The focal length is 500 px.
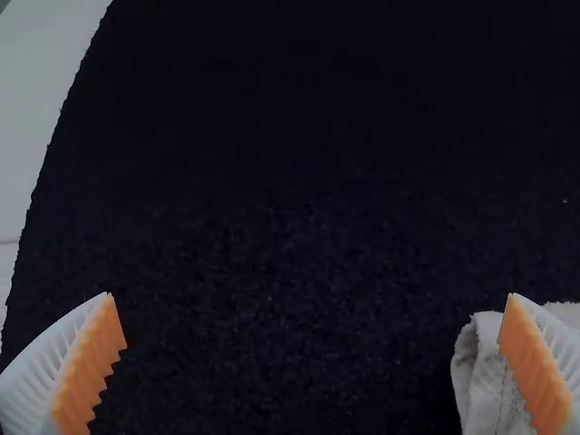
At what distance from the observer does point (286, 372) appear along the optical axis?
0.212m

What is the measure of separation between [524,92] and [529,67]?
0.034 m

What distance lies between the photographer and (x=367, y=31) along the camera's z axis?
13.41 inches

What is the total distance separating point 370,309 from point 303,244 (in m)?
0.047

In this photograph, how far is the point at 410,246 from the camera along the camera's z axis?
24.4 cm

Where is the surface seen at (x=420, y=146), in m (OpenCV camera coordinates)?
(0.060, -0.046, 0.279)

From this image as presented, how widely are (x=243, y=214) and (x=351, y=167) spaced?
6.4 cm

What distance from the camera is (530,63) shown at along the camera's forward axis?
325mm

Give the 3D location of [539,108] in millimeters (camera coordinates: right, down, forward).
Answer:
(151, -80, 298)

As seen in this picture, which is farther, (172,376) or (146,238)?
(146,238)

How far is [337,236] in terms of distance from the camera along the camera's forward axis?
0.816ft

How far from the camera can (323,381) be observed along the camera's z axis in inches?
8.24

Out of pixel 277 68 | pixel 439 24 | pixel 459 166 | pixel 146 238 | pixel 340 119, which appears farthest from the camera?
pixel 439 24

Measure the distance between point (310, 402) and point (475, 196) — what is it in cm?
14.0

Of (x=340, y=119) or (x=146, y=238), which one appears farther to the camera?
(x=340, y=119)

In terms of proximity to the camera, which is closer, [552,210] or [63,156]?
[552,210]

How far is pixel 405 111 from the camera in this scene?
0.295 meters

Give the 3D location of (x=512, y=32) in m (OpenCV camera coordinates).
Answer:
(0.159, -0.157, 0.346)

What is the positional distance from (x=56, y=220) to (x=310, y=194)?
0.494 ft

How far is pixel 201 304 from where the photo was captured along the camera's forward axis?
0.753ft

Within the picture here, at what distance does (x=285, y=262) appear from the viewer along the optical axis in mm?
241

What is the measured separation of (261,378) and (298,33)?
0.244 meters

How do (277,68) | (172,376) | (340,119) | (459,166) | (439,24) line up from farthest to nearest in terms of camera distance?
(439,24), (277,68), (340,119), (459,166), (172,376)
